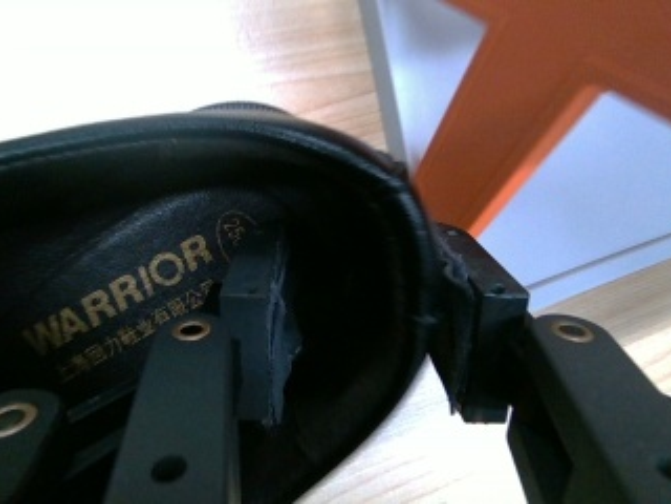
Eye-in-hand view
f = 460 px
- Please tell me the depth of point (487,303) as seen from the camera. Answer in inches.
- It's roughly 3.1 in from the lens.
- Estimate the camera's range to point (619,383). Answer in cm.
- I'd say 6.5 cm.
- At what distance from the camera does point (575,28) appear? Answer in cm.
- Point (575,28) sits about 9.6 cm away.
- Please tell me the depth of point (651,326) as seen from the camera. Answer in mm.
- 236 mm.
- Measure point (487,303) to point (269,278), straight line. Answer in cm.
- Roughly 3.8 cm in a straight line.
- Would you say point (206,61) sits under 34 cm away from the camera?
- Yes.
